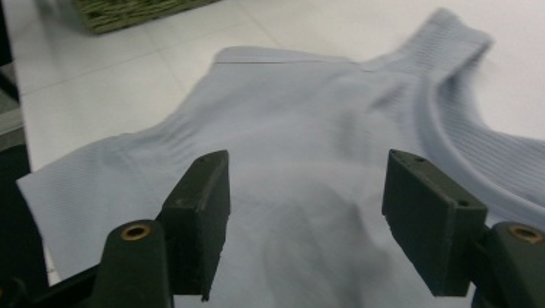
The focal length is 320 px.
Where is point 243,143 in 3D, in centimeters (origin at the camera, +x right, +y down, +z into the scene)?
(-1.8, -0.6, 19.4)

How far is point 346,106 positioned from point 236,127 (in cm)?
7.2

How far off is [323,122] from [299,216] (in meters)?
0.066

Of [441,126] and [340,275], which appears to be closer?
[340,275]

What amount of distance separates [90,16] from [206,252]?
0.277m

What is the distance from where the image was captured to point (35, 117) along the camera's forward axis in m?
0.227

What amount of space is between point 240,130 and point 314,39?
12.8 cm

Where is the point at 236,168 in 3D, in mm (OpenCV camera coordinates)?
(-21, 8, 184)

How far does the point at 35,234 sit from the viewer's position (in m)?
0.259

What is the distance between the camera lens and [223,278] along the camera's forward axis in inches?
5.86

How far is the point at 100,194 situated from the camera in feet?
0.620

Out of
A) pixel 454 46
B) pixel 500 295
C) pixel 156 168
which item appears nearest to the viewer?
pixel 500 295

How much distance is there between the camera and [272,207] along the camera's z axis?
0.550 ft

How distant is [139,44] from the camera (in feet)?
0.904

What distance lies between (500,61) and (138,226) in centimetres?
30.4

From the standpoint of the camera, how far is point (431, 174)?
8.3 centimetres

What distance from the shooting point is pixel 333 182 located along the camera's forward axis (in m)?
0.174

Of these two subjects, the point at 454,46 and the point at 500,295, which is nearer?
the point at 500,295

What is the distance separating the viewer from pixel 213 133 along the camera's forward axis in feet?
0.660

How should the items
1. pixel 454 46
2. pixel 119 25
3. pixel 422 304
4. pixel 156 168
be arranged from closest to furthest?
pixel 422 304, pixel 156 168, pixel 454 46, pixel 119 25

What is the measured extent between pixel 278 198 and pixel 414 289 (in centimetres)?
7.7

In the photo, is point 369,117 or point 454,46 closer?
point 369,117

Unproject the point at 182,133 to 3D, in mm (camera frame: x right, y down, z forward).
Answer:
(-57, -13, 203)
